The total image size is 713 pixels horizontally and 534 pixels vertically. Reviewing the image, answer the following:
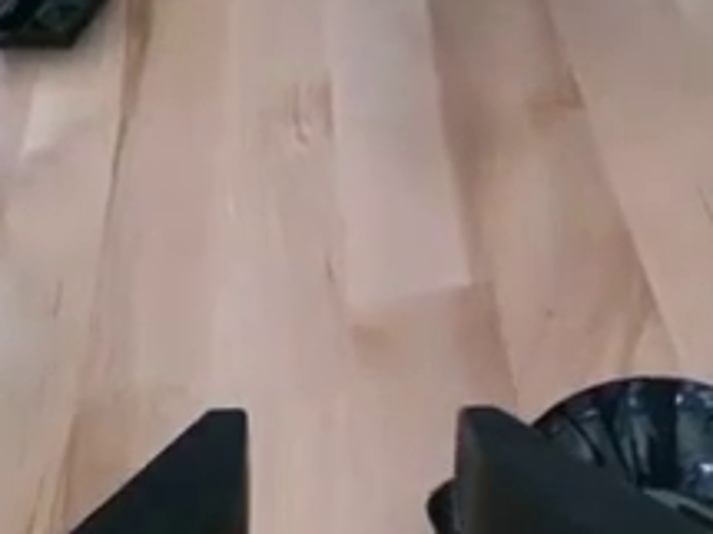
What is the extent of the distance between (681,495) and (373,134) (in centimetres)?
20.2

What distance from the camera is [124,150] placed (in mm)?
445

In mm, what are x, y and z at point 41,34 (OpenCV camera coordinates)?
(-154, -113, 511)

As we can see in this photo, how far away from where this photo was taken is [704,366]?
31.1 centimetres

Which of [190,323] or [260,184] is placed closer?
[190,323]

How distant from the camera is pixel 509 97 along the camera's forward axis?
0.413 metres

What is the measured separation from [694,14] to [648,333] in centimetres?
16.1

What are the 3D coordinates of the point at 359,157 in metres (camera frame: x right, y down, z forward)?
(0.000, -0.041, 0.408)

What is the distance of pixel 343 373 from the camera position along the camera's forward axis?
1.101 ft

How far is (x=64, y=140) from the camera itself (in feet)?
1.504

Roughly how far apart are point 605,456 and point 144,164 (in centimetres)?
24.0

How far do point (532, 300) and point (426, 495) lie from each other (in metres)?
0.076

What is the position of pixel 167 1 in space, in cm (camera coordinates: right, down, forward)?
(-9.4, -13.0, 52.3)

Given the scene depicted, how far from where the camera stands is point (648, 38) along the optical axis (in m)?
0.422

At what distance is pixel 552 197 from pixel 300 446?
0.125m

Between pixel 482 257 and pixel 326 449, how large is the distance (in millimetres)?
87

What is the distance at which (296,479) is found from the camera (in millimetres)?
311

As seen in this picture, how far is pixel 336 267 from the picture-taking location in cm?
36.9

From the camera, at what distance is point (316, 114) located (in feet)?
1.419
